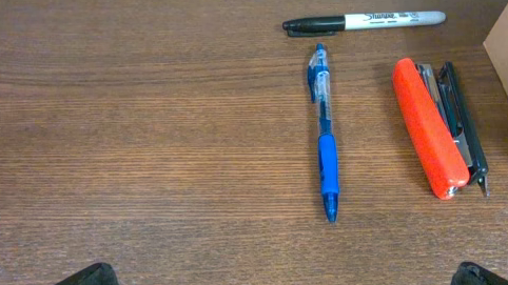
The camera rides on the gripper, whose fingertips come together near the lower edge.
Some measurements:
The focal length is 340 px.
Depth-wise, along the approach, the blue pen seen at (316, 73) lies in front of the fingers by 18 centimeters.
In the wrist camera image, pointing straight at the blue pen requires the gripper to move up.
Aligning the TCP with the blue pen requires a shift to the right.
